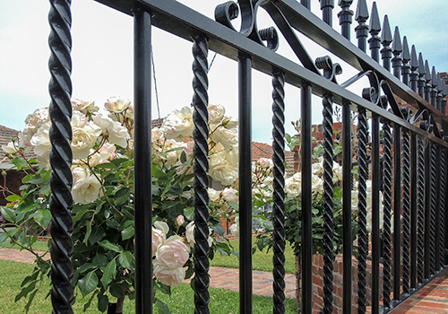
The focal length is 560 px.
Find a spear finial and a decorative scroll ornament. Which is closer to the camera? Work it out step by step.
Spear finial: pixel (385, 44), depth ≈ 222.2 cm
Decorative scroll ornament: pixel (329, 68), depth ≈ 175.7 cm
Compare the depths: 175.7 < 222.2
Closer: decorative scroll ornament
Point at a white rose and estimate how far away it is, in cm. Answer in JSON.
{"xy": [84, 140], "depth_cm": 139.8}
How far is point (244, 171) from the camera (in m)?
1.45
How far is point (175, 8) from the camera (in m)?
1.30
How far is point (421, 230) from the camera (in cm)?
251.5
